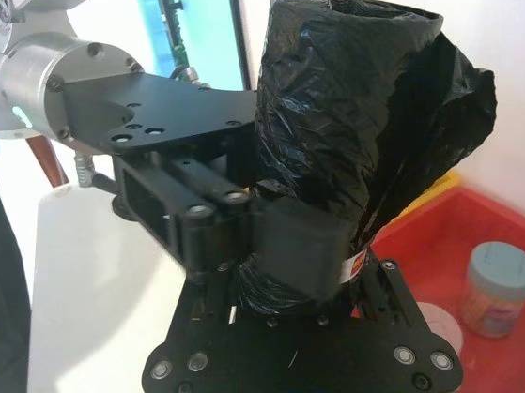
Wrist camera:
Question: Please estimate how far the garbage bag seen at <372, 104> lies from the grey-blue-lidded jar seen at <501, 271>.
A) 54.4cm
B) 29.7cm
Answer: B)

